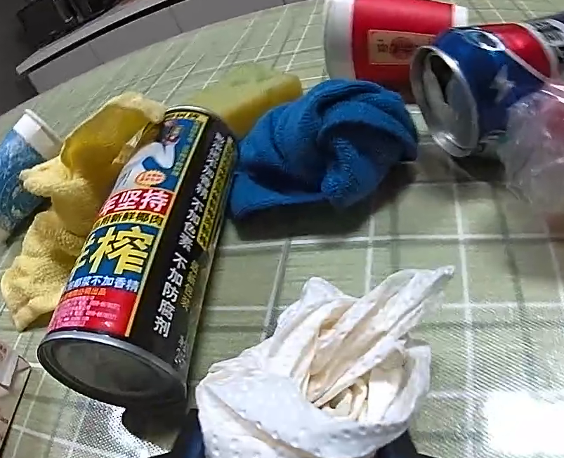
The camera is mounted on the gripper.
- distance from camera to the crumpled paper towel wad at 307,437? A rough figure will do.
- About 87 millimeters.
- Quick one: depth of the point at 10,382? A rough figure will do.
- About 164 millimeters.
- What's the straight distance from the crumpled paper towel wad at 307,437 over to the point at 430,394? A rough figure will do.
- About 51 millimeters.
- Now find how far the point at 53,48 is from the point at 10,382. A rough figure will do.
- About 2088 millimeters.
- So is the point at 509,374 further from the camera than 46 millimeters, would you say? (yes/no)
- Yes.
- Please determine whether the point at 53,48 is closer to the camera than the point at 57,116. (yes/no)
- No.
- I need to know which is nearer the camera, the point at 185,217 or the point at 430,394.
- The point at 430,394.
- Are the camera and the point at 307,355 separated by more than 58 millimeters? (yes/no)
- Yes.
